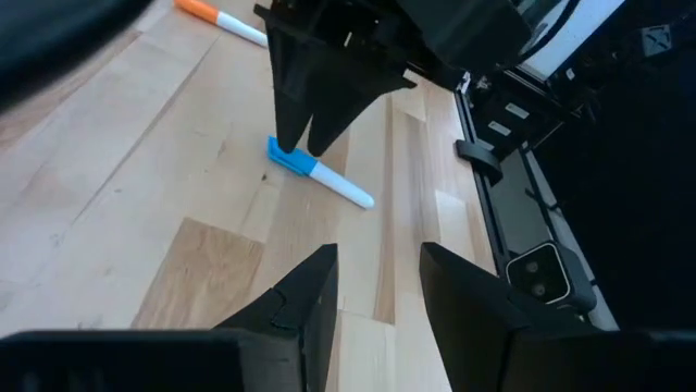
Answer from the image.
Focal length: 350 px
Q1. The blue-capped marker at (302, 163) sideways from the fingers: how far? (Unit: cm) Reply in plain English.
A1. Probably 4.4 cm to the left.

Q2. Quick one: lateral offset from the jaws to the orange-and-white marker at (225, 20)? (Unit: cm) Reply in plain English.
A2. 12.3 cm to the left.

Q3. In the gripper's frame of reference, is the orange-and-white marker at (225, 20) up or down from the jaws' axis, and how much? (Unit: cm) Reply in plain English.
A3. Shift 9.9 cm up to line up.

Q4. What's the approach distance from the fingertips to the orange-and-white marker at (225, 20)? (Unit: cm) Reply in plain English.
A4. Around 25.2 cm to go.

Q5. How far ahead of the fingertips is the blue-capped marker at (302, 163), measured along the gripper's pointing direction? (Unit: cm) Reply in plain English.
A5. Close to 14.4 cm.

